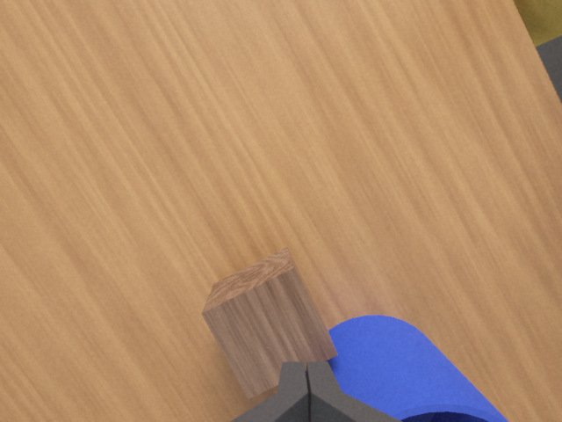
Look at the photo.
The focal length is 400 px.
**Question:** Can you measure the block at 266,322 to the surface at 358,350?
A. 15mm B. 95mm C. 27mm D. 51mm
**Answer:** D

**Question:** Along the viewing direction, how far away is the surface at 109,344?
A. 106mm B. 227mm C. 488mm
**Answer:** B

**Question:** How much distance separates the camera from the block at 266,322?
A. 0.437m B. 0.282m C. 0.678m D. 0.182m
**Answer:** D

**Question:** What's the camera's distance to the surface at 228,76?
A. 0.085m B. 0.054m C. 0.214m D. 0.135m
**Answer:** C

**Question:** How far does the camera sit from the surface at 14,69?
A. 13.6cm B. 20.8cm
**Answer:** B

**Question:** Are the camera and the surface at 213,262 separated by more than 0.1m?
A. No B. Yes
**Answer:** B

